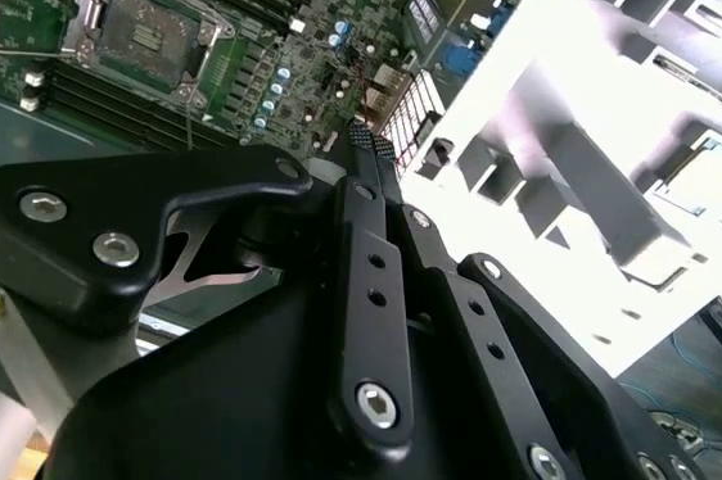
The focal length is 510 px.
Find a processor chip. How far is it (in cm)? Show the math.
Position in the image: (148, 37)
Edges: (102, 19), (189, 58)
Span in pixels = √((189 − 102)² + (58 − 19)²) = 95 px
Physical span ≈ 6.0 cm
Distance = focal length × physical span / span in pixels = 510 × 6.0 / 95 = 32.2 cm
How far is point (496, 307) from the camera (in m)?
0.11
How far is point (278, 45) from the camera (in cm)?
34.1
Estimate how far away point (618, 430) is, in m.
0.08
